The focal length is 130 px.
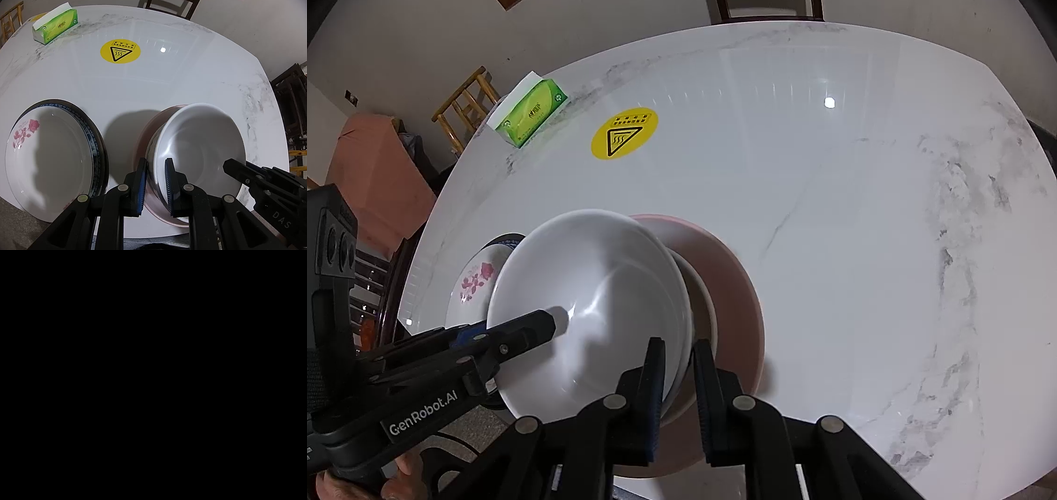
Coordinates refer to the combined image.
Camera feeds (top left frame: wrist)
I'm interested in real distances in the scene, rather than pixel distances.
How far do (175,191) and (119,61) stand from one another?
0.28m

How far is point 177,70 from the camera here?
0.30 metres

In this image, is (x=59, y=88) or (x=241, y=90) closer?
(x=59, y=88)

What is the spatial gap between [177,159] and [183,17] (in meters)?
1.05

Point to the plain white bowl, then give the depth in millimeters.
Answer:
[200, 149], 168 millimeters

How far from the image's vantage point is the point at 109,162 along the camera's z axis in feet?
0.64

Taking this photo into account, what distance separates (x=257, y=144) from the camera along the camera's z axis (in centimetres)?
29.2

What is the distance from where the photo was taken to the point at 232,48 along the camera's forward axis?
45.0 centimetres

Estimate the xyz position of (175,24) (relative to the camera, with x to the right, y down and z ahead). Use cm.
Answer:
(8.0, -37.9, 39.2)

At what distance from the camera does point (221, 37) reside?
464 mm

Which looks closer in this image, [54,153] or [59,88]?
[54,153]

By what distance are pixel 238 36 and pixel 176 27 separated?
1089mm

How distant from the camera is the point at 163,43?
326 mm

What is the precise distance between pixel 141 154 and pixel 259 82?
0.59 metres

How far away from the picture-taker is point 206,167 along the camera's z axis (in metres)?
0.16

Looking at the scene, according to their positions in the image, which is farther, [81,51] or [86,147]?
[81,51]

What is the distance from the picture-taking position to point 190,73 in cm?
30.5

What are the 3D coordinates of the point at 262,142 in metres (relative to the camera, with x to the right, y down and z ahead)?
(0.333, 0.053, 0.303)
